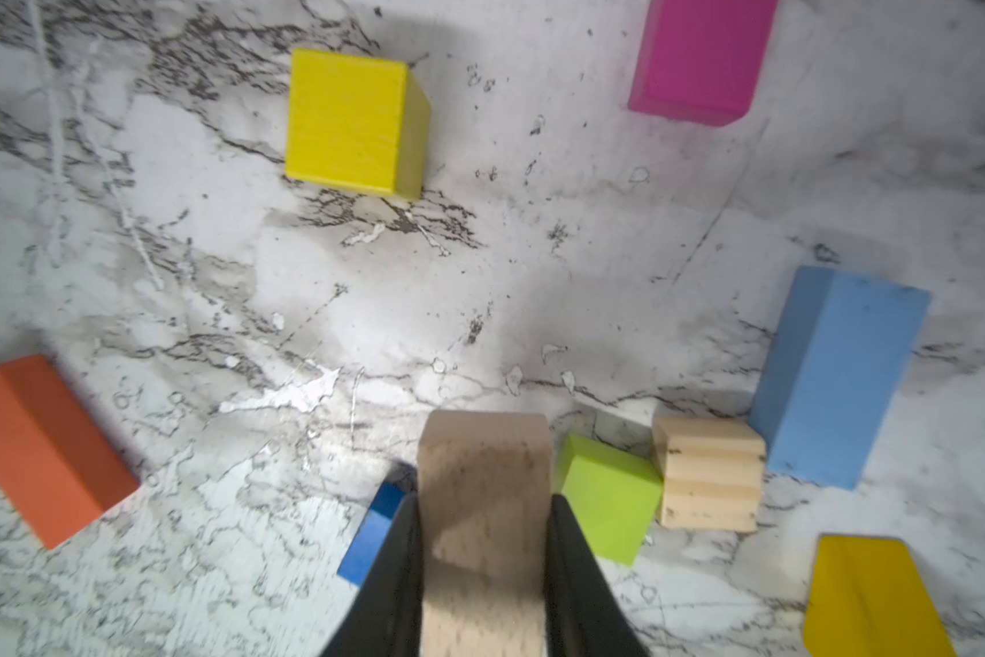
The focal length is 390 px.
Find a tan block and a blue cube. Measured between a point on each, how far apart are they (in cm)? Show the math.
Tan block: at (485, 454), depth ≈ 8.3 cm
Blue cube: at (849, 322), depth ≈ 11.2 cm
Gap in the image plane ≈ 10.8 cm
Depth gap = 11.2 − 8.3 = 2.9 cm
Distance = √(gap in the image plane² + depth gap²) = √(10.8² + 2.9²) = 11.2 cm
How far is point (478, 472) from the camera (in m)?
0.08
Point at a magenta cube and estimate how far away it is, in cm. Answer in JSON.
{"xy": [707, 23], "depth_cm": 10.2}
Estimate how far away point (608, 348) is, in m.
0.13
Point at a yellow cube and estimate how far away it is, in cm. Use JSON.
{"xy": [359, 107], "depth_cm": 9.7}
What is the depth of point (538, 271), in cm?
12.9
